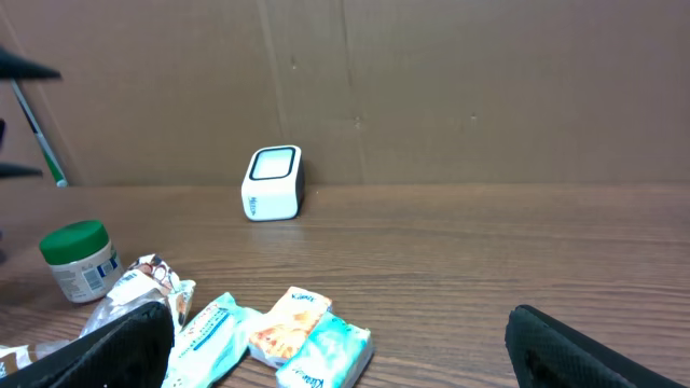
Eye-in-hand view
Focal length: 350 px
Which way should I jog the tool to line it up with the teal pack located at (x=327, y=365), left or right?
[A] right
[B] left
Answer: [B]
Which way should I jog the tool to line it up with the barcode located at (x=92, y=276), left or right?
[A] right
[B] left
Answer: [B]
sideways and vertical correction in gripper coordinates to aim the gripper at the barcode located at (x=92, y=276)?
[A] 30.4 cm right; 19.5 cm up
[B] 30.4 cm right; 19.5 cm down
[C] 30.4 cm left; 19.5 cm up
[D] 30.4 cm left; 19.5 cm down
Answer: [D]
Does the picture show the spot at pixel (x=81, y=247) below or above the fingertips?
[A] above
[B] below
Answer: [A]
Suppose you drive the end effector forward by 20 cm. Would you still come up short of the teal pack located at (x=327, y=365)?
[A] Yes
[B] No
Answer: [B]
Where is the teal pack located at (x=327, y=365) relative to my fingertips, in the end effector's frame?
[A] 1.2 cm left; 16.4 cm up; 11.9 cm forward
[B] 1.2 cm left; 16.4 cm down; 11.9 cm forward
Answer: [B]
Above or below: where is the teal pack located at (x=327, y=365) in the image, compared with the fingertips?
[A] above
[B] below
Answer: [B]
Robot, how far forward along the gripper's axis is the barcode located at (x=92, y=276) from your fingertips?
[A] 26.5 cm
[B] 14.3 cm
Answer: [A]
